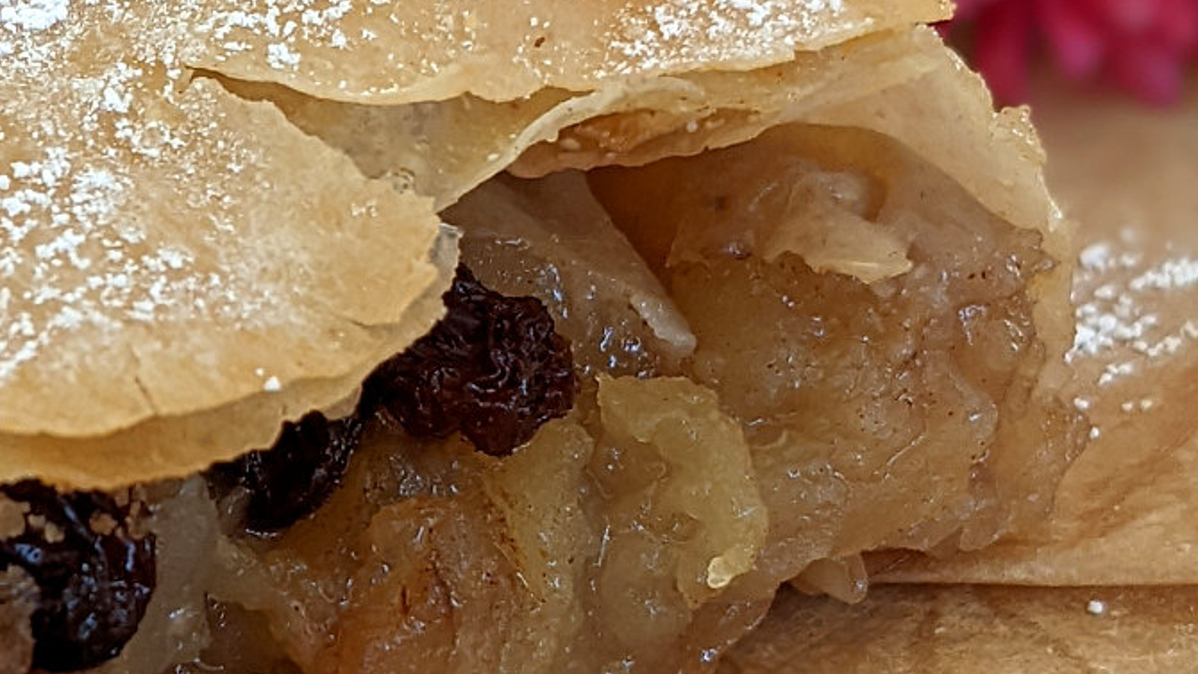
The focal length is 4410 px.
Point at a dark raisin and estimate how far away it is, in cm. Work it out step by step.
Pixel: (480, 370)
Opposite edges: (371, 408), (569, 344)
Size in the image = sqrt((569 - 371)**2 + (408 - 344)**2) = 208 px
Real size ~ 1.0 cm
Distance from the camera = focal length * real size / size in the image = 4410 * 1.0 / 208 = 21.2 cm
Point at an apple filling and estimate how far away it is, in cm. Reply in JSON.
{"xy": [251, 637], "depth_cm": 22.4}
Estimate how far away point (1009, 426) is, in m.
0.23
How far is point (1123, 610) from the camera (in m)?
0.23
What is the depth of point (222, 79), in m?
0.21
